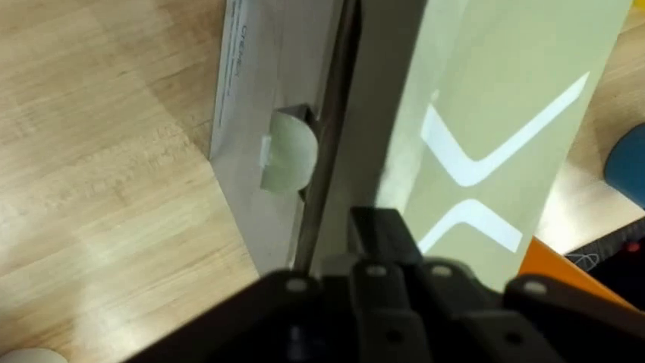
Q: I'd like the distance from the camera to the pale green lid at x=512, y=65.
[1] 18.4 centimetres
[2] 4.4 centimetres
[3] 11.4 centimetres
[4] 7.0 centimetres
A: 1
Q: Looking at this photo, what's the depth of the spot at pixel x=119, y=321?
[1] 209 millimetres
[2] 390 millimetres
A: 2
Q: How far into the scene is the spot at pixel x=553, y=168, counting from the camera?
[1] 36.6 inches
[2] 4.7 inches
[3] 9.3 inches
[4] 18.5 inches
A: 3
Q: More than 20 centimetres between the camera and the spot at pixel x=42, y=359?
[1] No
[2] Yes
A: 2
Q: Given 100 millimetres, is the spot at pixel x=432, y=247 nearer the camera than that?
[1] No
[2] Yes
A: 1
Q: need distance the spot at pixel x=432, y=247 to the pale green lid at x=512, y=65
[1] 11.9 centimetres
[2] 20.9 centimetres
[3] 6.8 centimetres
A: 3
